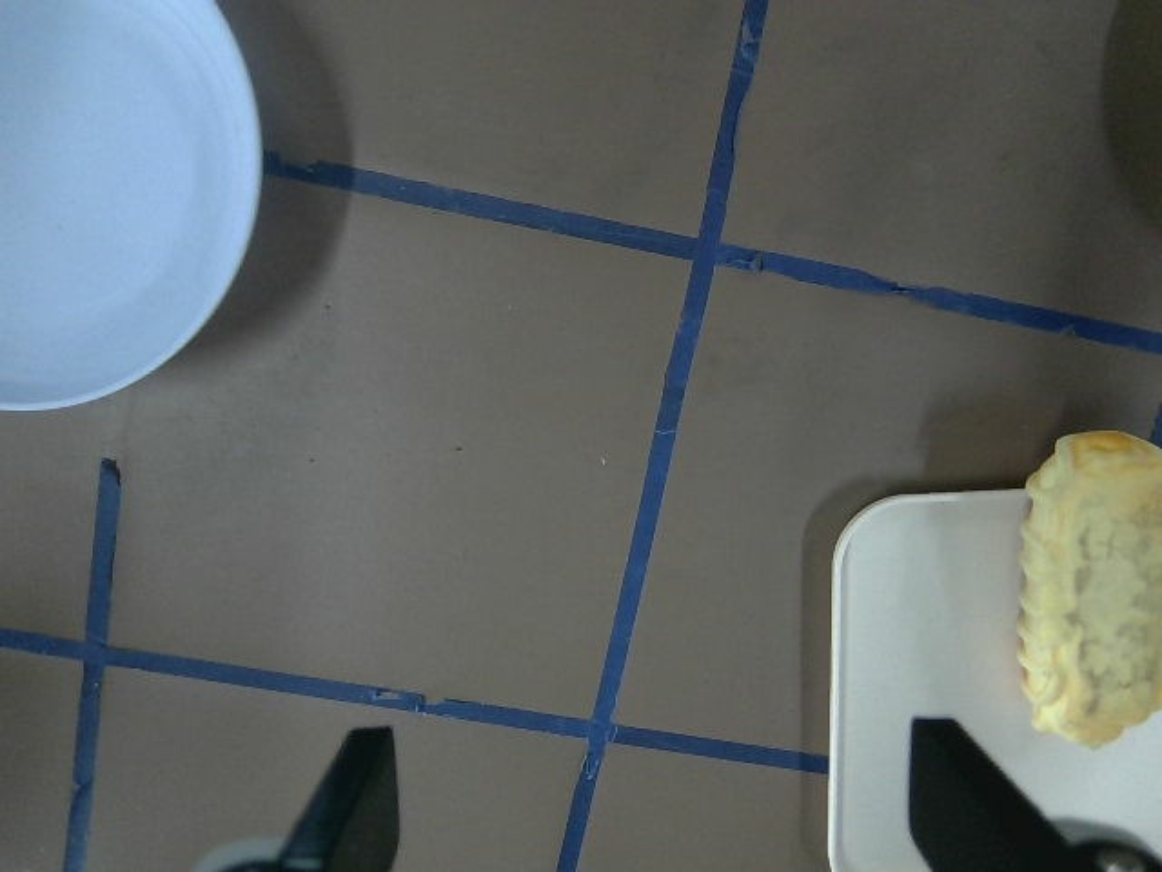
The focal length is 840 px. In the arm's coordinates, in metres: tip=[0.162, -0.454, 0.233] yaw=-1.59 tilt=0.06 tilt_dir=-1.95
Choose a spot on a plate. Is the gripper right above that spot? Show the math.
Plate: pixel (131, 144)
Spot straight below the gripper: (584, 493)
Error right in the picture ≈ -0.189 m
Error up in the picture ≈ 0.159 m
Picture right, in the arm's axes = (cos(yaw), sin(yaw)) = (cos(-1.59), sin(-1.59)) = (-0.019, -1.000)
Picture up, in the arm's axes = (-sin(yaw), cos(yaw)) = (1.000, -0.019)
Move = error right · picture right + error up · picture up = -0.189 · (-0.019, -1.000) + 0.159 · (1.000, -0.019) = (0.163, 0.186) m
Target = tip + move = (0.162, -0.454) + (0.163, 0.186) = (0.325, -0.268) m
Distance to move = √(0.163² + 0.186²) = 0.247 m
Lined up (within 0.02 m)? 0.247 ≥ 0.02, so no
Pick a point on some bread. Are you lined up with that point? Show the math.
Bread: pixel (1092, 554)
Spot straight below the gripper: (584, 493)
Error right in the picture ≈ 0.216 m
Error up in the picture ≈ -0.024 m
Picture right, in the arm's axes = (cos(yaw), sin(yaw)) = (cos(-1.59), sin(-1.59)) = (-0.019, -1.000)
Picture up, in the arm's axes = (-sin(yaw), cos(yaw)) = (1.000, -0.019)
Move = error right · picture right + error up · picture up = 0.216 · (-0.019, -1.000) + (-0.024) · (1.000, -0.019) = (-0.028, -0.216) m
Target = tip + move = (0.162, -0.454) + (-0.028, -0.216) = (0.134, -0.670) m
Distance to move = √((-0.028)² + (-0.216)²) = 0.218 m
Lined up (within 0.02 m)? 0.218 ≥ 0.02, so no
